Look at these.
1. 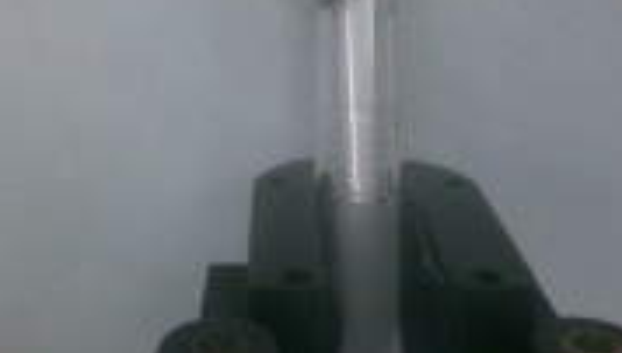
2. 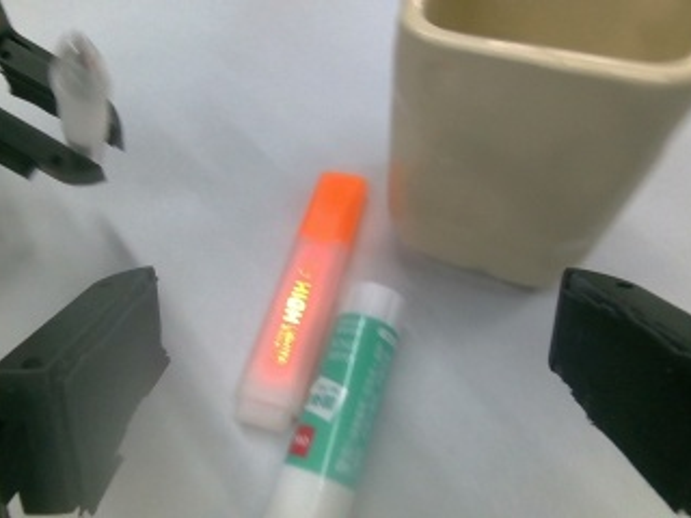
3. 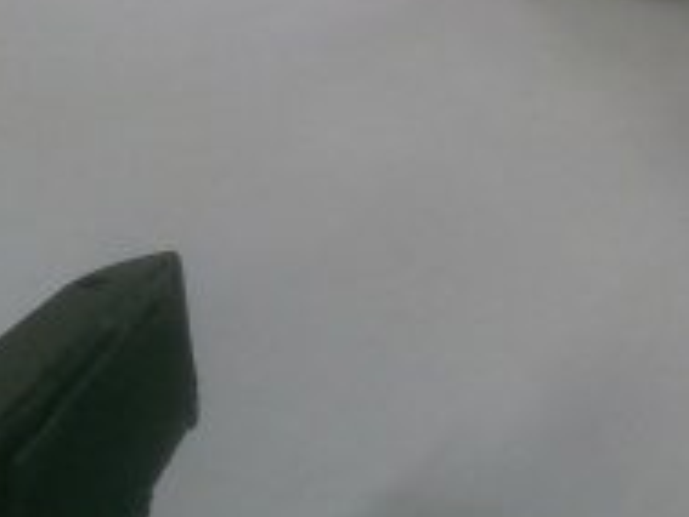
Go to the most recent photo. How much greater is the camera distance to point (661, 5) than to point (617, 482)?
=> About 4.2 in
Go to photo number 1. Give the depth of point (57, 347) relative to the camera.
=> About 4.7 in
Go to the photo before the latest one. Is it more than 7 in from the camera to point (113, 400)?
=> No
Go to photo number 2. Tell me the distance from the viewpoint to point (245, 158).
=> About 9.9 in
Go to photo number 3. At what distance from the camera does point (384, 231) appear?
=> About 7.4 in
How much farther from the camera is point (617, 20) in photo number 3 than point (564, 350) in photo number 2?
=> 5.9 in
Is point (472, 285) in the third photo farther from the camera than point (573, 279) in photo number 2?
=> Yes
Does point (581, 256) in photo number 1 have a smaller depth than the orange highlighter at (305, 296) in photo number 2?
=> Yes
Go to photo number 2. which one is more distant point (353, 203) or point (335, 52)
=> Point (335, 52)
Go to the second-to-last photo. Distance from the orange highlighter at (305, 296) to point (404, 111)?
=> About 3.2 in
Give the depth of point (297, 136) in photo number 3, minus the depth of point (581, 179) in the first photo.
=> 3.5 in
